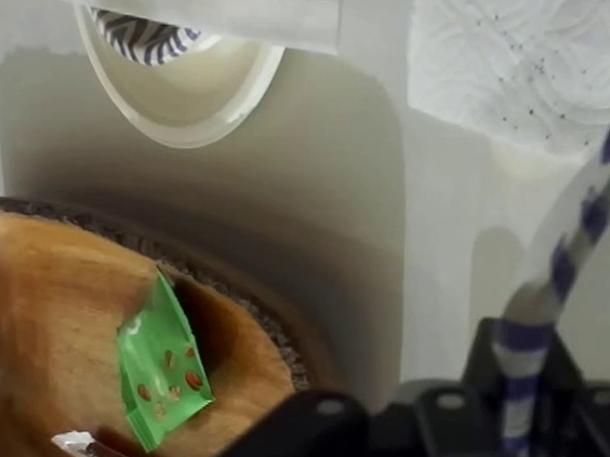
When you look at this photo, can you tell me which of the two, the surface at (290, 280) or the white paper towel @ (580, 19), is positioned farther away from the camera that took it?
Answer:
surface at (290, 280)
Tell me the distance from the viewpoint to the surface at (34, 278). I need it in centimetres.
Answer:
64.6
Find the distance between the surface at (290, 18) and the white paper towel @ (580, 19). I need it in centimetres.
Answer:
13.2
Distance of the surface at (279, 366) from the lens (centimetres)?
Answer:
44.9
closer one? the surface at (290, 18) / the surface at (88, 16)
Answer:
surface at (290, 18)
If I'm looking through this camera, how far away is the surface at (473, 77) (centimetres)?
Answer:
34.6
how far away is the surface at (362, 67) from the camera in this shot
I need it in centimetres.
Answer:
39.1
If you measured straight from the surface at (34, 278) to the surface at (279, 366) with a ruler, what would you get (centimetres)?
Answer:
28.3
